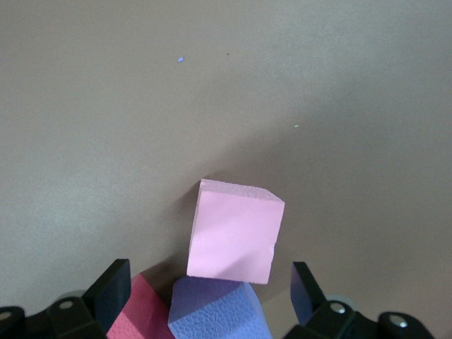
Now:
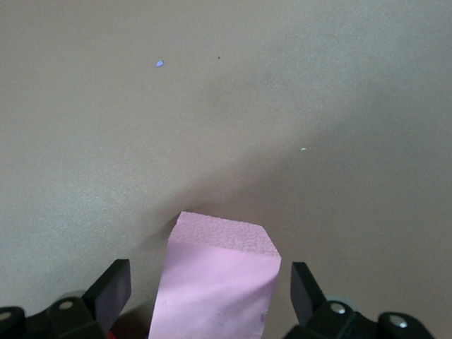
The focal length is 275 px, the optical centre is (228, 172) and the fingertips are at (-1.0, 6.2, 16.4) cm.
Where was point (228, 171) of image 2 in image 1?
[237, 145]
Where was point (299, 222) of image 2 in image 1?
[295, 185]
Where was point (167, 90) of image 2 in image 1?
[187, 80]
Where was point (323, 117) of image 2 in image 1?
[311, 100]
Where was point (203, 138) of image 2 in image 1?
[216, 118]
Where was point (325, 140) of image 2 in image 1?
[313, 119]
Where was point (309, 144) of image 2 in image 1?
[301, 122]
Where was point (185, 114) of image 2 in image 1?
[202, 100]
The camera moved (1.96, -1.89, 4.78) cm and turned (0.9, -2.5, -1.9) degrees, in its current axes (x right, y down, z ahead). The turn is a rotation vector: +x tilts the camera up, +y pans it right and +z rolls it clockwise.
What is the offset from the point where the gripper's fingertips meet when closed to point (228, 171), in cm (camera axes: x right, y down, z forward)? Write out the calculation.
In image 1: (237, 145)
Lens distortion: small
Corrected for the turn = (237, 145) rotated by (-0.9, 2.5, 1.9) degrees = (250, 150)
Shift in x = 250 − 228 = 22 px
Pixels from centre = 250 − 228 = 22 px
Depth = (focal length × move right − pixels from centre × move ahead) / shift = (275 × 1.96 − 22 × 4.78) / 22 = (539 − 105.16) / 22 = 433.84 / 22 = 19.7 cm
Right of the camera = (x − centre x) × depth / focal length = (228 − 228) × 19.7 / 275 = 0.0 cm
Down from the camera = (y − centre y) × depth / focal length = (171 − 172) × 19.7 / 275 = -0.1 cm
From the fingertips = (right, down, depth) − fingertips = (0.0, -0.1, 19.7) − (-1.0, 6.2, 16.4) = (1.0, -6.3, 3.3) cm
Between the fingers? no
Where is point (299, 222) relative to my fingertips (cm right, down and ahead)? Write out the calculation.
In image 1: (295, 185)
Lens distortion: small
Corrected for the turn = (295, 185) rotated by (-0.9, 2.5, 1.9) degrees = (307, 192)
Shift in y = 192 − 222 = -30 px
Pixels from centre = 192 − 172 = 20 px
Depth = (focal length × move down − pixels from centre × move ahead) / shift = (275 × (-1.89) − 20 × 4.78) / (-30) = (-519.75 − 95.6) / (-30) = -615.35 / (-30) = 20.5 cm
Right of the camera = (x − centre x) × depth / focal length = (299 − 228) × 20.5 / 275 = 5.3 cm
Down from the camera = (y − centre y) × depth / focal length = (222 − 172) × 20.5 / 275 = 3.7 cm
From the fingertips = (right, down, depth) − fingertips = (5.3, 3.7, 20.5) − (-1.0, 6.2, 16.4) = (6.3, -2.5, 4.1) cm
Between the fingers? no
